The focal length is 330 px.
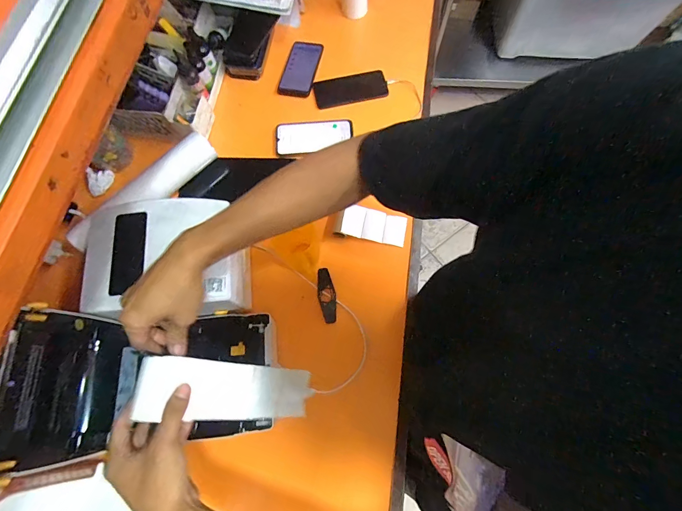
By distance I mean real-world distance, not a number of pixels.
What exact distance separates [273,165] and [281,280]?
263 millimetres

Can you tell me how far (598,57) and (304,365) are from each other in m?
2.050

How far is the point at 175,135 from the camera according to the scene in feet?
2.397

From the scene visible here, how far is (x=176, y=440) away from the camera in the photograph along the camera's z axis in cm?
33.9

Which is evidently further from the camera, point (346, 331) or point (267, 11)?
point (267, 11)

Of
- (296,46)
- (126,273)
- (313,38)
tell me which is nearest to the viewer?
(126,273)

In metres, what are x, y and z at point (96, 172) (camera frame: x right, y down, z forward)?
(-0.510, -0.174, 0.695)

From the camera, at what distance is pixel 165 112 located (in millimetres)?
666

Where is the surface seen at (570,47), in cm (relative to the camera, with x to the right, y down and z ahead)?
(108.2, -98.2, 156.9)

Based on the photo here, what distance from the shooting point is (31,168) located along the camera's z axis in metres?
0.272

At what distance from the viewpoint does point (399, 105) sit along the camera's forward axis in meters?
0.770

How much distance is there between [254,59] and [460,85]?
4.165 feet

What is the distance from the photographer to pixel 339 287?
643 millimetres

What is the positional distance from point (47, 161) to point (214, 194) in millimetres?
457

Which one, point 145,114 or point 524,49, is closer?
point 145,114

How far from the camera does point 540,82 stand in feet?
5.717

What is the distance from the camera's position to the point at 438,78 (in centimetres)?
162.3

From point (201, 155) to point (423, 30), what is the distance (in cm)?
76.1

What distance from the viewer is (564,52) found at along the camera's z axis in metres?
1.601

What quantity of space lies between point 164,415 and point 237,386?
0.281 ft

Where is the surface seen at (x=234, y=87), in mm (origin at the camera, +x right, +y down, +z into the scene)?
(-253, -396, 788)

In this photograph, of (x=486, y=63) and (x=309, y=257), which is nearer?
(x=309, y=257)

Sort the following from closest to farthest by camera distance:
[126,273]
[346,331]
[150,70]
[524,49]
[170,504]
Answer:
[170,504] < [126,273] < [346,331] < [150,70] < [524,49]
